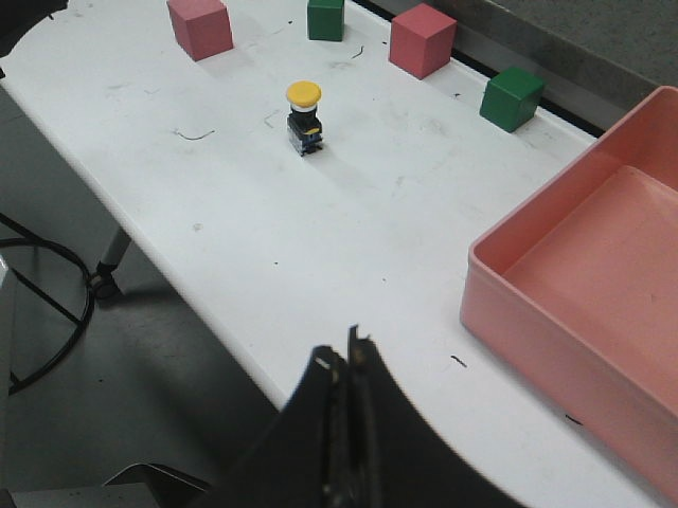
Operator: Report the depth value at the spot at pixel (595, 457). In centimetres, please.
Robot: 40.1 cm
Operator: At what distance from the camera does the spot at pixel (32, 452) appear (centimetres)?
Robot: 110.9 cm
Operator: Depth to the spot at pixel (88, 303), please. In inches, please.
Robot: 51.5 in
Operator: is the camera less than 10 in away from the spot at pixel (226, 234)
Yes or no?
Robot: no
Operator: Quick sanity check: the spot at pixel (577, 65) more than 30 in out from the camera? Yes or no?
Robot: no
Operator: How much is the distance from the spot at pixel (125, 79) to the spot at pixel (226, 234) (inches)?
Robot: 11.8 in
